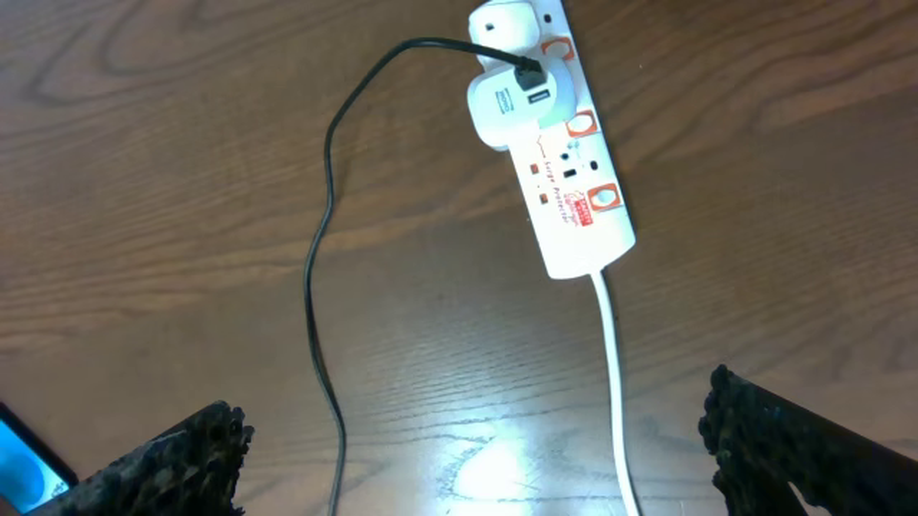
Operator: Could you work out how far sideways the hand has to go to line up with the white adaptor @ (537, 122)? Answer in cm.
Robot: 5.1 centimeters to the right
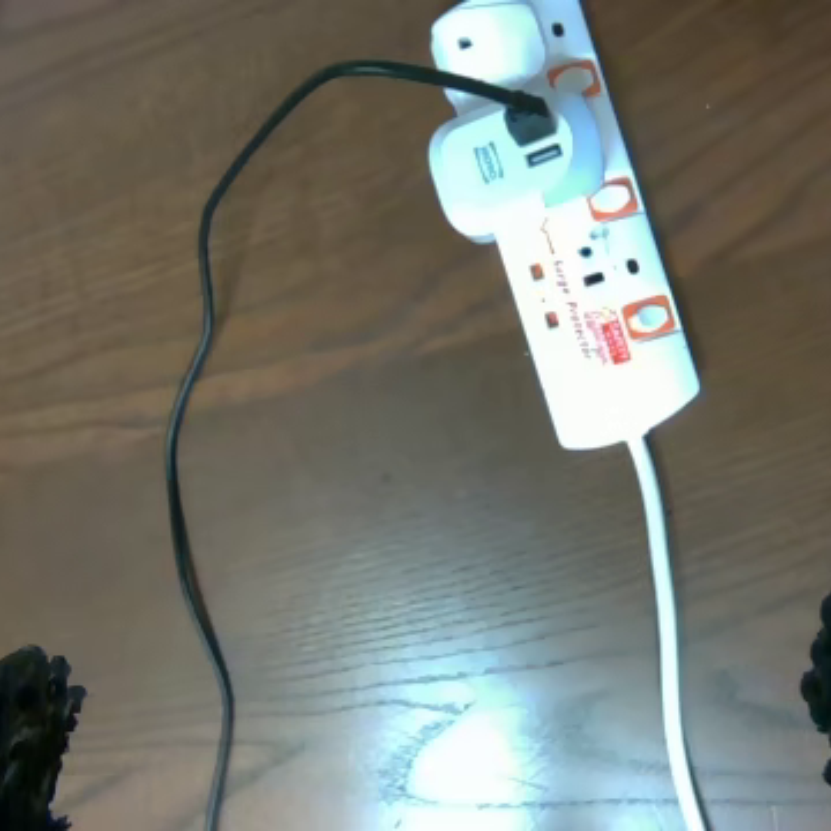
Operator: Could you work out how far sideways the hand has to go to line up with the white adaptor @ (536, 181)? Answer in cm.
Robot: 4.9 centimeters to the right
